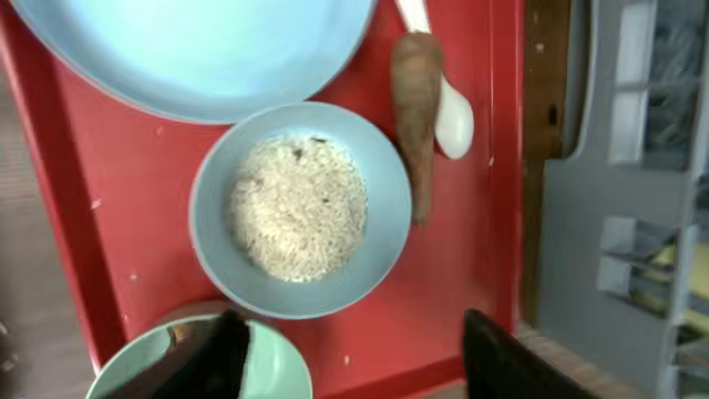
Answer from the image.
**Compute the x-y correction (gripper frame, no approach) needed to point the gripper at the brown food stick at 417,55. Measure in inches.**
right by 1.4 inches / up by 2.2 inches

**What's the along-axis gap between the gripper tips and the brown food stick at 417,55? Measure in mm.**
156 millimetres

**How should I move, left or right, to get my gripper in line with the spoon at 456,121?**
right

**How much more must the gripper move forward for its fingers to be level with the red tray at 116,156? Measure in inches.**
4.8 inches

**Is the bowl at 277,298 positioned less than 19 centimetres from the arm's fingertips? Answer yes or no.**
yes

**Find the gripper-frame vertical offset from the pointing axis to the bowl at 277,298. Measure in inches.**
down by 2.8 inches

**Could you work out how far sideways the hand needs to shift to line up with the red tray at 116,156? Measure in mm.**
left by 135 millimetres

